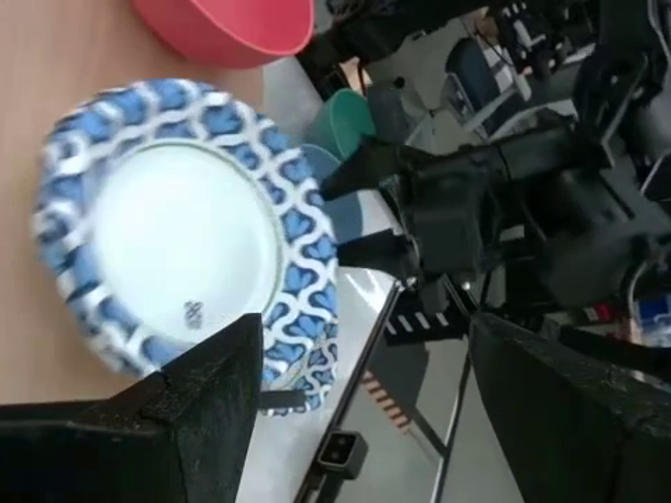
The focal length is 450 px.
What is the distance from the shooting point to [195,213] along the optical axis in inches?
11.04

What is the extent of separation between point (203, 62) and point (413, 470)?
2514 mm

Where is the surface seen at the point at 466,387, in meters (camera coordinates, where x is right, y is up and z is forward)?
(0.895, -0.935, 3.107)

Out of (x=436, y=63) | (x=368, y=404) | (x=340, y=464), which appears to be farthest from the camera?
(x=436, y=63)

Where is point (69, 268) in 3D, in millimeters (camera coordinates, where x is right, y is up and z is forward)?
(-122, -8, 204)

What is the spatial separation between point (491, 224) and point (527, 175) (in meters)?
0.042

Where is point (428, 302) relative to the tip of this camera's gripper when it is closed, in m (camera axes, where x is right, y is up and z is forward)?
(0.068, -0.022, 0.267)

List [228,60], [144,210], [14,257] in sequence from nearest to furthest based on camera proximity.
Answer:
[14,257], [144,210], [228,60]

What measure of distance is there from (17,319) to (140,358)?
6.5 centimetres

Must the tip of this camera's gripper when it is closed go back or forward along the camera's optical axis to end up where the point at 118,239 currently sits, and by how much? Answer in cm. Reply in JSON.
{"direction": "forward", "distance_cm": 13.0}

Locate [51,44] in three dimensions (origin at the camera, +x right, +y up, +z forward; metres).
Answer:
(-0.168, 0.122, 0.262)

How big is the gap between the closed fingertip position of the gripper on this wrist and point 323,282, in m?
0.191

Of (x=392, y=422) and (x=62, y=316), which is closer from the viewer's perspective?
(x=62, y=316)

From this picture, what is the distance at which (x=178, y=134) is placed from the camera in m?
0.275

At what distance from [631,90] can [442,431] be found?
2.744m

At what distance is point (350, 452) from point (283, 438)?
0.081m

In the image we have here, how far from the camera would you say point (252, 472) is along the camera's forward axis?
0.473 metres

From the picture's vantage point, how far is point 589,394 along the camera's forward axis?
66mm

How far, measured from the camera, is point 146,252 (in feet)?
0.826

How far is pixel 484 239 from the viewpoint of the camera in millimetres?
330

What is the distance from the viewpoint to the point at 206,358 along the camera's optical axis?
79 mm

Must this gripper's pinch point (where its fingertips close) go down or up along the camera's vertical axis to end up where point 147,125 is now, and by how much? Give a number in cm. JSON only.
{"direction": "up", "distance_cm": 9.2}

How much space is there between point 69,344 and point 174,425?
21.2cm

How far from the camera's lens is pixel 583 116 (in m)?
0.315

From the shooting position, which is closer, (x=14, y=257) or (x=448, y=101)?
(x=14, y=257)

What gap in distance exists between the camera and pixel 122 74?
294 mm

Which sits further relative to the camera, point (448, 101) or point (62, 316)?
point (448, 101)
